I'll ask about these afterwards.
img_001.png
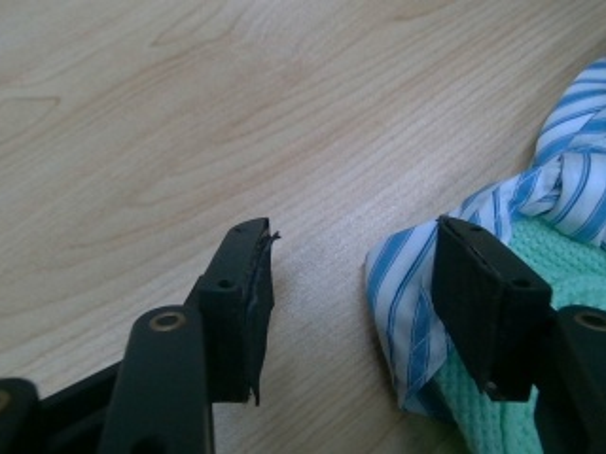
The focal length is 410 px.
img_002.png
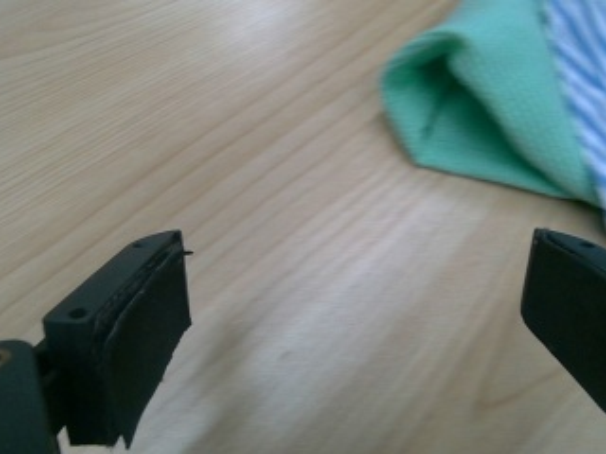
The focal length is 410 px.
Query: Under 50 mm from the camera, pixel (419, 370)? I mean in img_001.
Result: Nope
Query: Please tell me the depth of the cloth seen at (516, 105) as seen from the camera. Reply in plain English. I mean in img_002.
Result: The distance between the lens and the cloth seen at (516, 105) is 142 mm.
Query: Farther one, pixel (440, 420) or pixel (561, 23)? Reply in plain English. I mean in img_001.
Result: Between pixel (561, 23) and pixel (440, 420), the one that lies farther from the camera is pixel (561, 23).
